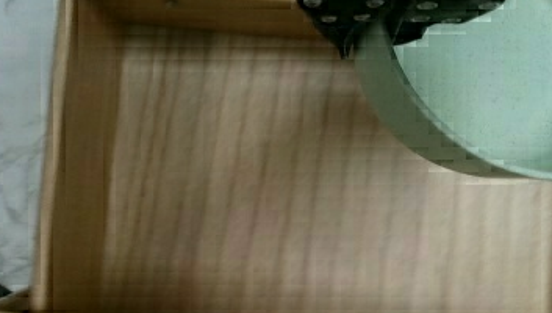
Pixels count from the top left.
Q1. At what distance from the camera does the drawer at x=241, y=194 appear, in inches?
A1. Close to 14.3 in.

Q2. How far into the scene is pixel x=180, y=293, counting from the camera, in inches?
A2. Approximately 14.3 in.

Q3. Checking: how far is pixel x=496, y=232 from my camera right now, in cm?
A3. Its depth is about 34.9 cm.

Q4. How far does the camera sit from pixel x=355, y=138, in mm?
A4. Maybe 359 mm.

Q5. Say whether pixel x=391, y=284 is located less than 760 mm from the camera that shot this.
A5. yes

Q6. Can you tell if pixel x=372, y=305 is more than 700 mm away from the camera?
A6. no

